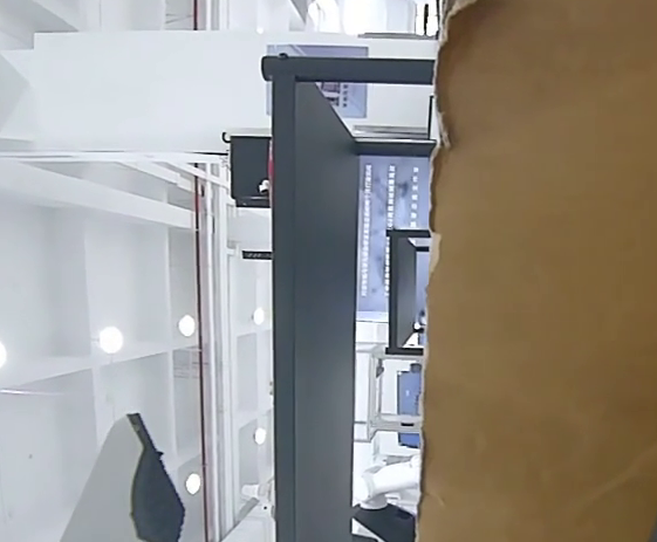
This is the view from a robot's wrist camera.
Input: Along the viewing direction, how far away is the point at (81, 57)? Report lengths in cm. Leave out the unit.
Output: 412.9
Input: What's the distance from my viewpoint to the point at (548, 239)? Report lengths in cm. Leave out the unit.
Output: 12.0
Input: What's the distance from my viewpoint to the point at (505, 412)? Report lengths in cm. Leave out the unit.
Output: 12.2
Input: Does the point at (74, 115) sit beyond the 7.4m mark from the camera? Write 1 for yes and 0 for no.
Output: 0
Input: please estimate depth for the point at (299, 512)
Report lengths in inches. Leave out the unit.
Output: 26.4
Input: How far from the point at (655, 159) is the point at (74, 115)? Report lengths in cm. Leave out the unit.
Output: 444.4
